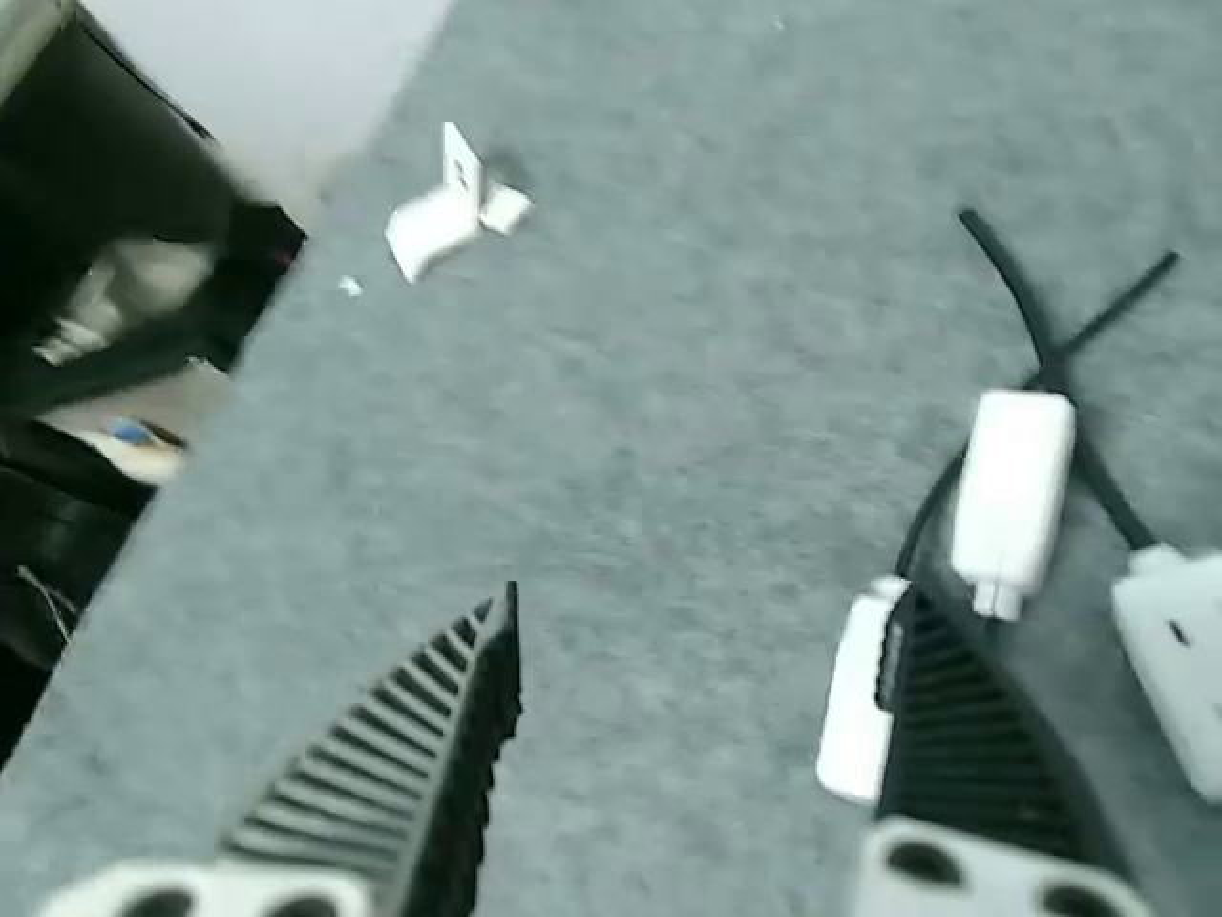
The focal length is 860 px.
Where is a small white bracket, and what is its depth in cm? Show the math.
Pixel: (455, 205)
Opposite edges: (396, 262), (486, 169)
Apparent size = sqrt((486 - 396)^2 + (262 - 169)^2) = 129 px
True size ≈ 5.8 cm
Depth = focal length * true size / apparent size = 860 * 5.8 / 129 = 38.7 cm
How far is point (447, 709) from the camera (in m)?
0.097
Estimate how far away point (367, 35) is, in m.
0.785
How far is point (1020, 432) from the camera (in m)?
0.216
